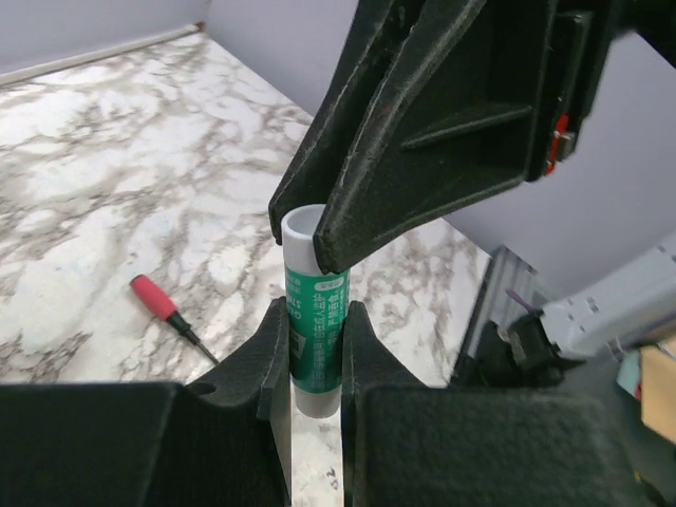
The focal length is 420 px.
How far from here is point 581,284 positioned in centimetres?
79.4

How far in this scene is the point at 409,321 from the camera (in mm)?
612

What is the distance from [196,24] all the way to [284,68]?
0.20 m

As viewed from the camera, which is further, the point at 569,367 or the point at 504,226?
the point at 504,226

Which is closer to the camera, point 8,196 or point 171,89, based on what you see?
point 8,196

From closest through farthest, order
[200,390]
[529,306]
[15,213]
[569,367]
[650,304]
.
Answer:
[200,390] → [650,304] → [15,213] → [569,367] → [529,306]

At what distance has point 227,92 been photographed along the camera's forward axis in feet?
2.39

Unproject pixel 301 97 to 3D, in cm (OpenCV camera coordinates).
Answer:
(-7.8, -31.5, 80.7)

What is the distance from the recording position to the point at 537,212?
0.75 meters

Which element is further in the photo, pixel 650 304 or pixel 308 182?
pixel 650 304

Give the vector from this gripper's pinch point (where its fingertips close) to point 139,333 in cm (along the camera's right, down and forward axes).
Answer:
(-20.5, 5.9, 28.2)

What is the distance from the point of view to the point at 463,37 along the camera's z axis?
11.0 cm

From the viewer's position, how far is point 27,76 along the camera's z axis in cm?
55.2

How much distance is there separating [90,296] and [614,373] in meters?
0.85

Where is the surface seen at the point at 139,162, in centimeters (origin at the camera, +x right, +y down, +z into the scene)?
(-27.3, -13.0, 55.6)

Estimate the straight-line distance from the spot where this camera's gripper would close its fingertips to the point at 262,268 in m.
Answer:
0.41

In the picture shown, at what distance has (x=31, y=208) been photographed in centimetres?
45.4

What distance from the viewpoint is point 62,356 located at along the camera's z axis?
0.39m

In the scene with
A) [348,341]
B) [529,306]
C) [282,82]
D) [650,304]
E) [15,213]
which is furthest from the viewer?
[282,82]

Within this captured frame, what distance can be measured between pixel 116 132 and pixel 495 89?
0.58 metres

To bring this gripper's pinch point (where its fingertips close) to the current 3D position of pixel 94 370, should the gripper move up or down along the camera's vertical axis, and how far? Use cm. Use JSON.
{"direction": "down", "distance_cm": 8.8}

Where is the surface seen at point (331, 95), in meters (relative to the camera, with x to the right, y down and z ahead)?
(-0.003, -0.046, 0.117)

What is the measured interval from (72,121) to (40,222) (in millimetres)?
173

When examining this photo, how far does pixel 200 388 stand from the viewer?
7.3 cm

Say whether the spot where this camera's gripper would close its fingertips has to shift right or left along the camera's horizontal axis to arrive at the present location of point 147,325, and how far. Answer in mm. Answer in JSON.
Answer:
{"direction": "left", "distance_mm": 200}

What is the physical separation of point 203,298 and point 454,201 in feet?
1.35
